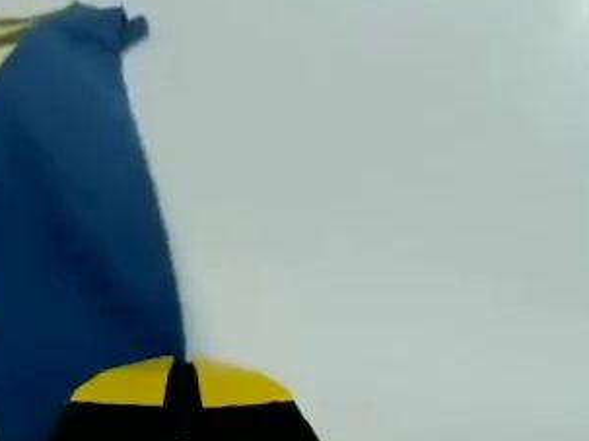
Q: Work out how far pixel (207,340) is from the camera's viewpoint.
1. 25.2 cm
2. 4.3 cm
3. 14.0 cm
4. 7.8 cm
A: 3
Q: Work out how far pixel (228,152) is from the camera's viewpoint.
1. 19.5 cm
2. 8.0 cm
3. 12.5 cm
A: 1
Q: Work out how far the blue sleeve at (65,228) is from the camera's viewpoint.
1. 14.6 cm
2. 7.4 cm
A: 1
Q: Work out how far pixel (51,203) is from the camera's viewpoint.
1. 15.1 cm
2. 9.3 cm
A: 1
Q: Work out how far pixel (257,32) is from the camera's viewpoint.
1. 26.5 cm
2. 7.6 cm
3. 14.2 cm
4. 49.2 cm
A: 1
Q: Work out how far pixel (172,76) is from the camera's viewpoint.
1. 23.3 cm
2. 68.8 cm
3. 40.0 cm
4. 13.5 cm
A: 1
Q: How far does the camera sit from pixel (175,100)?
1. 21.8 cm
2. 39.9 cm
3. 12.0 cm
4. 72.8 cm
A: 1
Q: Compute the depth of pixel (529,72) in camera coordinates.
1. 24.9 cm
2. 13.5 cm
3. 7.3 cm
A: 1
